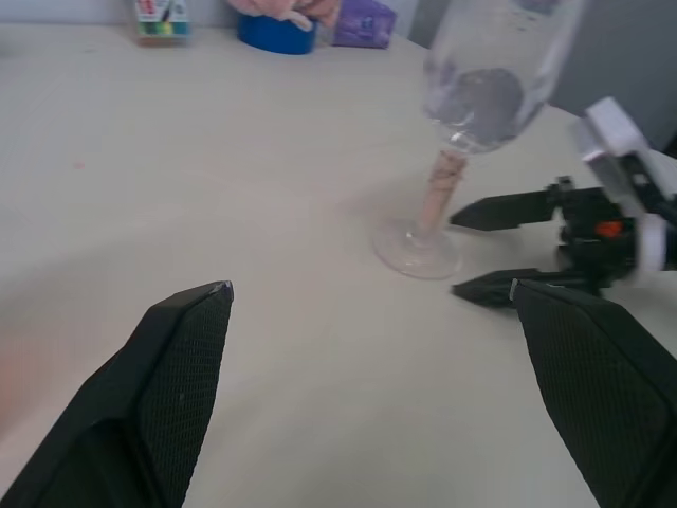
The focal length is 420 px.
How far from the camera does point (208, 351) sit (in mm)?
86

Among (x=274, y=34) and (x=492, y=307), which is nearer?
(x=492, y=307)

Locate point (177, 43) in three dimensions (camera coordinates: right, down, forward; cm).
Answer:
(-20.7, -27.2, 52.9)

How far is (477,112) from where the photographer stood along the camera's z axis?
0.207 metres

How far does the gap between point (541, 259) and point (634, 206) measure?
97mm

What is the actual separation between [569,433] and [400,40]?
2.796ft

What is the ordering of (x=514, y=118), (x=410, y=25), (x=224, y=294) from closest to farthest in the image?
1. (x=224, y=294)
2. (x=514, y=118)
3. (x=410, y=25)

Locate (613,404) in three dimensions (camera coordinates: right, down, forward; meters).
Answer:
(0.044, 0.024, 0.067)

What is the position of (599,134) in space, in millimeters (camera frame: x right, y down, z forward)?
(139, -65, 222)

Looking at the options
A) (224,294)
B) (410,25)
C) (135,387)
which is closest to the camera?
(135,387)

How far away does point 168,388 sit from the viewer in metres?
0.067

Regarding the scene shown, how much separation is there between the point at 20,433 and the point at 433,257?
243 millimetres

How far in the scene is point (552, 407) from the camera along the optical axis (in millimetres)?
85

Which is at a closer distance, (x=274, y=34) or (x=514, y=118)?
(x=514, y=118)

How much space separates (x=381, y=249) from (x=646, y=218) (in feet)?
0.507

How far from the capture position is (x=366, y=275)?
27.2 centimetres

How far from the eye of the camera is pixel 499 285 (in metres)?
0.257

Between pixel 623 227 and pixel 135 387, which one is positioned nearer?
pixel 135 387

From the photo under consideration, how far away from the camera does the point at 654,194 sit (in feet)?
0.721

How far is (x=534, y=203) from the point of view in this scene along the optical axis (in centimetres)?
30.7

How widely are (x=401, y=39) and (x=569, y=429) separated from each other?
0.864 metres

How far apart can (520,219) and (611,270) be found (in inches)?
3.13

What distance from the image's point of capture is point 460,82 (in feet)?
0.664
